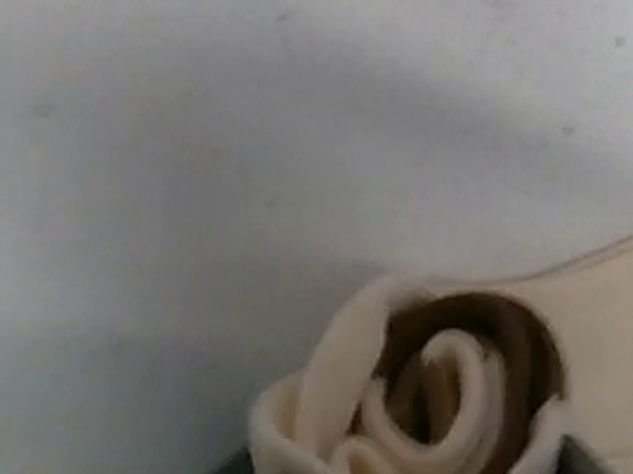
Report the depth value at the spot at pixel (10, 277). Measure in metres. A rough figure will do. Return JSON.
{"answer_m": 0.14}

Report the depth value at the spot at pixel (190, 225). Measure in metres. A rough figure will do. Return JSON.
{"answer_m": 0.14}

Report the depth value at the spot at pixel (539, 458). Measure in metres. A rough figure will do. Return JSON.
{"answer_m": 0.13}

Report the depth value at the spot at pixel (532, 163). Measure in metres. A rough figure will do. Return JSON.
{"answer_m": 0.16}

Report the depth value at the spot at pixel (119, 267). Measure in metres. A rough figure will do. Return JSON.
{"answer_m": 0.14}

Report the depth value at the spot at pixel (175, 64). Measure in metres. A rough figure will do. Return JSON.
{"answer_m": 0.14}

